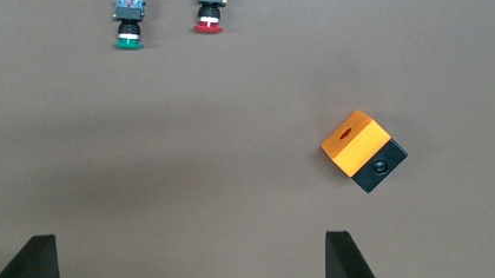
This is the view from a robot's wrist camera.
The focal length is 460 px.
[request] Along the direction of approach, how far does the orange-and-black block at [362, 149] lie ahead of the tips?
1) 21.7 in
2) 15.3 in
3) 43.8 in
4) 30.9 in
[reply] 2
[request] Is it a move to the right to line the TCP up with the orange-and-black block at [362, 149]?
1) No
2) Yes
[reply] 2
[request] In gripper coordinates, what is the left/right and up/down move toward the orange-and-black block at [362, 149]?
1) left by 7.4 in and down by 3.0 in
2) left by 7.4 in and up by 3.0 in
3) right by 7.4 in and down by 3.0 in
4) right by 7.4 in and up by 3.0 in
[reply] 3
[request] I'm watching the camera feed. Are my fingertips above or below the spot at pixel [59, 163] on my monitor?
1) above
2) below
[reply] 2
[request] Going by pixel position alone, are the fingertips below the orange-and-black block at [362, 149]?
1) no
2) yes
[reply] 2
